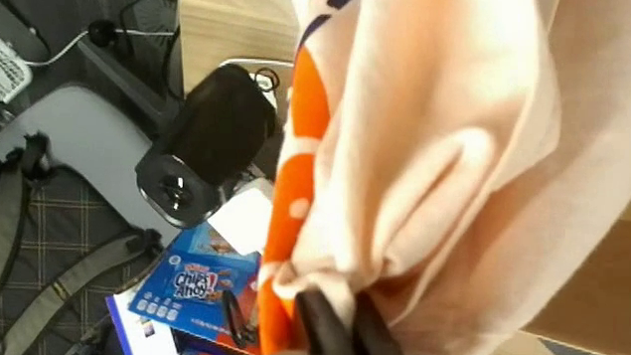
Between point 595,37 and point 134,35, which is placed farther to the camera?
point 134,35

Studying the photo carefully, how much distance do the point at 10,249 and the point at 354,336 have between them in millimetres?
1426

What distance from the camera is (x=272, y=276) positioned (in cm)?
16.7

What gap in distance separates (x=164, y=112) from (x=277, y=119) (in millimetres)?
1051

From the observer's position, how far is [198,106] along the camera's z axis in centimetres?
84.1

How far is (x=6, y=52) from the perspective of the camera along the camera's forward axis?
6.561 feet

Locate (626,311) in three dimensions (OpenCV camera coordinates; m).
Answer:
(0.237, 0.105, 0.599)

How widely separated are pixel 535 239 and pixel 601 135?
30mm

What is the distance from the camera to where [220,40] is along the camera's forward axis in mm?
867

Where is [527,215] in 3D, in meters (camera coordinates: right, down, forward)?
(0.050, 0.009, 0.184)

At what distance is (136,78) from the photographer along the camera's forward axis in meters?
1.883

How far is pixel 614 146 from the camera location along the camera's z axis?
0.189 metres

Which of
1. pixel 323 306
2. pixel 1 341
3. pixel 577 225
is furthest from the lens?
pixel 1 341

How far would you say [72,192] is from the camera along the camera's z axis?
1.453 meters

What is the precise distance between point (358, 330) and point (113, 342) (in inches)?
63.24

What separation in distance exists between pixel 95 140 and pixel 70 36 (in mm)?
740

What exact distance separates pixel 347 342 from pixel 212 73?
30.49 inches

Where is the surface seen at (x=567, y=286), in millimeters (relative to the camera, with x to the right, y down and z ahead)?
(200, 89, 618)

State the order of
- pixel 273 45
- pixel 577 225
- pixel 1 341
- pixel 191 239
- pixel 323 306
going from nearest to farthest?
pixel 323 306, pixel 577 225, pixel 273 45, pixel 191 239, pixel 1 341

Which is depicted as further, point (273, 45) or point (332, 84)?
point (273, 45)

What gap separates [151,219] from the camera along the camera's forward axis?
1.461 meters

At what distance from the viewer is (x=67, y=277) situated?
1454 millimetres
